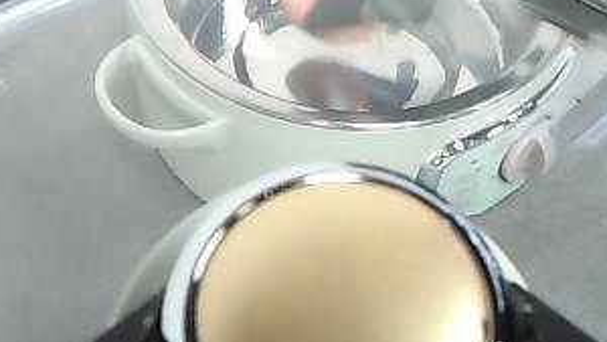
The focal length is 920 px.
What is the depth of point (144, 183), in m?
0.53
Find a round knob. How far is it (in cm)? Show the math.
Location: (344, 302)
Endpoints: (193, 324), (494, 324)
Size in pixels = 494 - 193 = 301 px
Physical size ~ 3.5 cm
Depth = focal length * physical size / size in pixels = 920 * 3.5 / 301 = 10.7 cm
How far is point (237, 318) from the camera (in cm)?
10.5
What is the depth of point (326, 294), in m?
0.11
